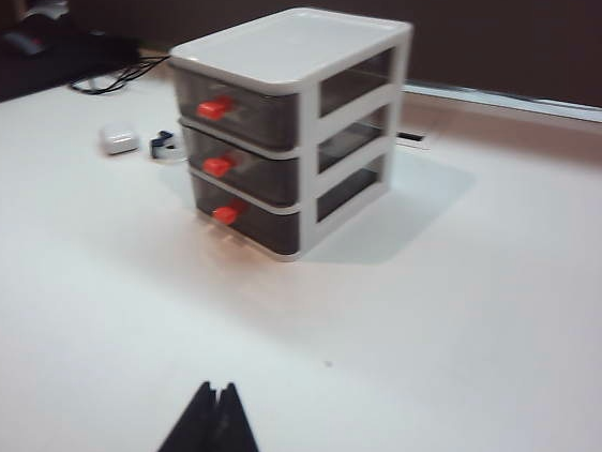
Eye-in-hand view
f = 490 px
Give the straight-line distance between the drawer @ (276, 231) and the tool tip.
=> 29.6 centimetres
How far must I translate sideways so my jaws align with the white lid?
=> Right 1.5 centimetres
Along the tool's pointing axis, how far past the tip is the white lid?
=> 31.9 centimetres
